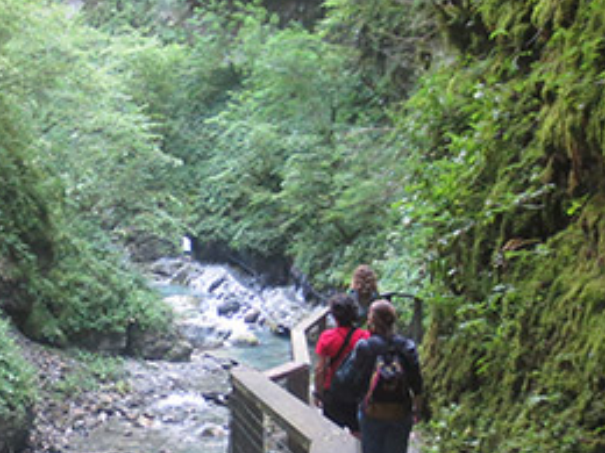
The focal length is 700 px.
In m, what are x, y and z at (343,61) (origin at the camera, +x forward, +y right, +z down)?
(20.20, 0.96, -4.66)

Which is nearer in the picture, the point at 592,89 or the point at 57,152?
the point at 592,89

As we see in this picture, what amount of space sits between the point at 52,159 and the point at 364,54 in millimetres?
9267

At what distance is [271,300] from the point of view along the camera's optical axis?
2139 centimetres

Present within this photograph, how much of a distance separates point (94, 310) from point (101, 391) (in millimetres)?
2695

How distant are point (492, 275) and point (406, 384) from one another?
6.63 ft

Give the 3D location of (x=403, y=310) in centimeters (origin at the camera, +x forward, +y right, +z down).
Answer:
(1060, 131, 118)

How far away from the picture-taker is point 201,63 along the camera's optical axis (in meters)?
28.9

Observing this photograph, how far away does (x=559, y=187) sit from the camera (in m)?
5.80

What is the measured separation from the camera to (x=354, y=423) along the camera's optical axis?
529cm

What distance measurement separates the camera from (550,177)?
589 cm

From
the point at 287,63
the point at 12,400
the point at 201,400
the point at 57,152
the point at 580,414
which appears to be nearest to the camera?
the point at 580,414

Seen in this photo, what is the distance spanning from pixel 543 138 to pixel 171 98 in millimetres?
24289

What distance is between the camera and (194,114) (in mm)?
29401

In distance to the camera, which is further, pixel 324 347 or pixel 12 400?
pixel 12 400

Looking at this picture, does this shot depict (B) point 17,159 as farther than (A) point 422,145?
Yes

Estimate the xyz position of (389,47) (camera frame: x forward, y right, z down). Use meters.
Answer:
(18.39, 2.01, -4.54)

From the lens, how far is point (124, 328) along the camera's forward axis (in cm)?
1517

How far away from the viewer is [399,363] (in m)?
4.88

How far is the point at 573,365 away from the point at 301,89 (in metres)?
16.3

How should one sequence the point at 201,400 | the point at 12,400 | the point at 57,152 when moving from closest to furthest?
1. the point at 12,400
2. the point at 201,400
3. the point at 57,152

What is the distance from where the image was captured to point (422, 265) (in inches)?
346

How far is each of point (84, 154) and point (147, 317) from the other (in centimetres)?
448
